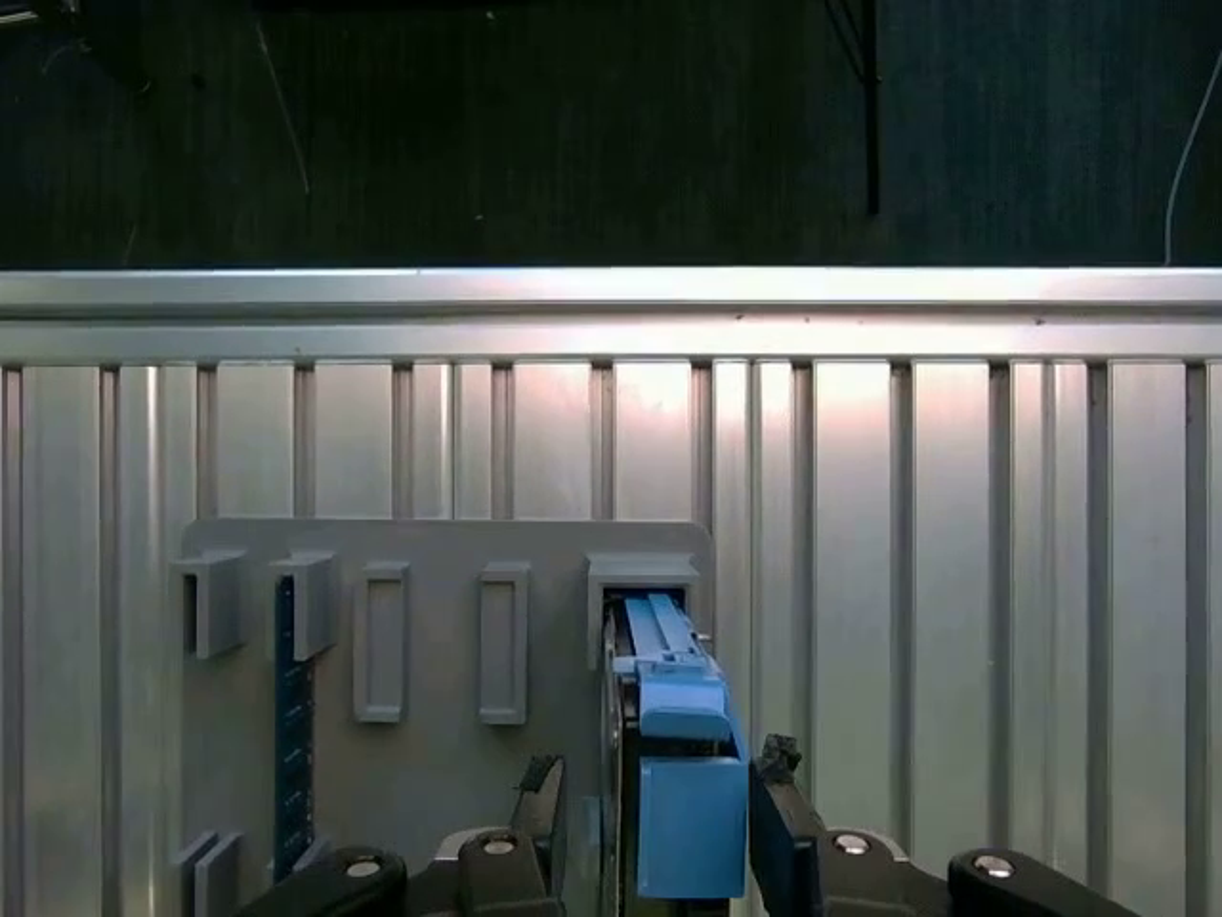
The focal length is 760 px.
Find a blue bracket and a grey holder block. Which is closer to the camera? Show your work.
Blue bracket: at (694, 793), depth ≈ 14.2 cm
Grey holder block: at (503, 581), depth ≈ 28.4 cm
Compare the depths: 14.2 < 28.4
Closer: blue bracket
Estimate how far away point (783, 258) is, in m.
1.127
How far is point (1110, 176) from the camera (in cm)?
114.3
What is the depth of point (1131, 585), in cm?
30.0
